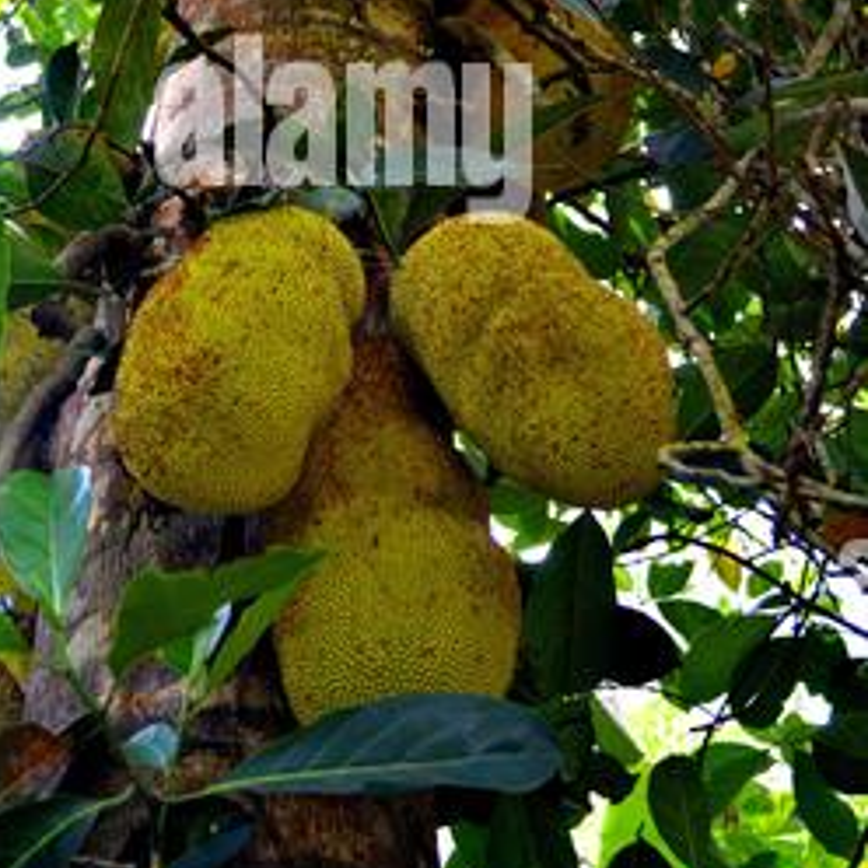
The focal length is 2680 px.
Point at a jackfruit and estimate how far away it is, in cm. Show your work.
Pixel: (239, 362)
Opposite edges: (169, 502), (309, 211)
Apparent size = √((309 - 169)² + (502 - 211)²) = 323 px
Actual size ≈ 33.0 cm
Depth = focal length · actual size / apparent size = 2680 · 33.0 / 323 = 273.8 cm
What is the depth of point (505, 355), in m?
2.855
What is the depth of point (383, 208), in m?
3.112
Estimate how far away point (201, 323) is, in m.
2.753
